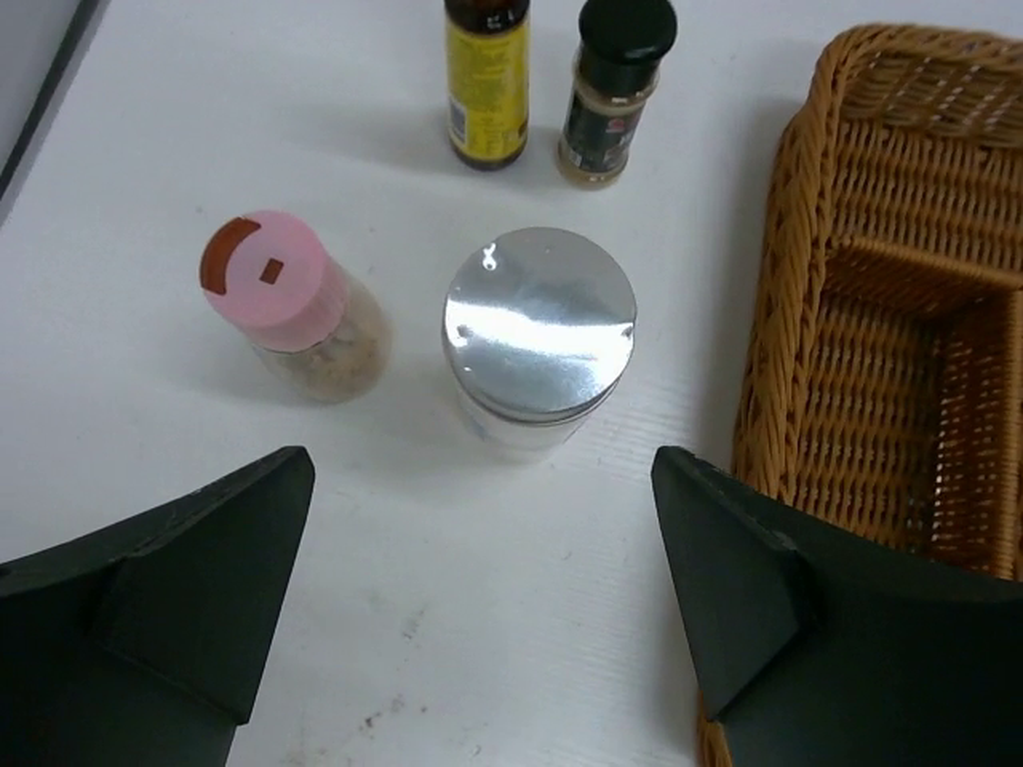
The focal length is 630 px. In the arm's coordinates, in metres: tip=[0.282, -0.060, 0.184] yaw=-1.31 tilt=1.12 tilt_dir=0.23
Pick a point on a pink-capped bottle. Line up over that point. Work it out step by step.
Pink-capped bottle: at (314, 323)
Going straight down, the gripper lands at: (473, 507)
Error right in the picture ≈ -0.063 m
Error up in the picture ≈ 0.064 m
Picture right, in the arm's axes = (cos(yaw), sin(yaw)) = (cos(-1.31), sin(-1.31)) = (0.258, -0.966)
Picture up, in the arm's axes = (-sin(yaw), cos(yaw)) = (0.966, 0.258)
Move = error right × picture right + error up × picture up = -0.063 × (0.258, -0.966) + 0.064 × (0.966, 0.258) = (0.046, 0.077) m
Goal = tip + move = (0.282, -0.060) + (0.046, 0.077) = (0.328, 0.017) m
Length of the move = √(0.046² + 0.077²) = 0.090 m
Lined up before moving (within 0.02 m)? 0.090 ≥ 0.02, so no
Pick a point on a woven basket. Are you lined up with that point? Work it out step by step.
Woven basket: at (879, 422)
Going straight down, the gripper lands at: (473, 507)
Error right in the picture ≈ 0.213 m
Error up in the picture ≈ 0.042 m
Picture right, in the arm's axes = (cos(yaw), sin(yaw)) = (cos(-1.31), sin(-1.31)) = (0.258, -0.966)
Picture up, in the arm's axes = (-sin(yaw), cos(yaw)) = (0.966, 0.258)
Move = error right × picture right + error up × picture up = 0.213 × (0.258, -0.966) + 0.042 × (0.966, 0.258) = (0.096, -0.195) m
Goal = tip + move = (0.282, -0.060) + (0.096, -0.195) = (0.378, -0.255) m
Length of the move = √(0.096² + (-0.195)²) = 0.217 m
Lined up (within 0.02 m)? 0.217 ≥ 0.02, so no
